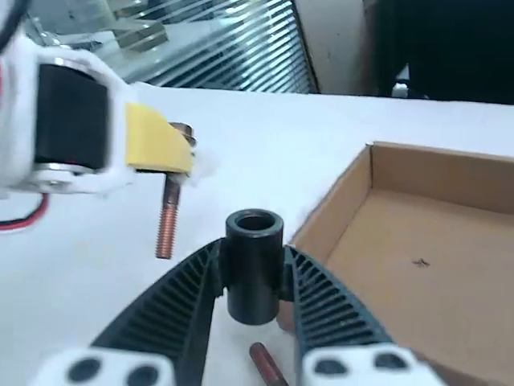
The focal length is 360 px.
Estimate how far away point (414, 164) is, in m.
0.263
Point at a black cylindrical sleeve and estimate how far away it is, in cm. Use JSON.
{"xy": [253, 286], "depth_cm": 12.2}
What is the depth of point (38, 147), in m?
0.110
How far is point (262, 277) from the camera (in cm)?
12.1
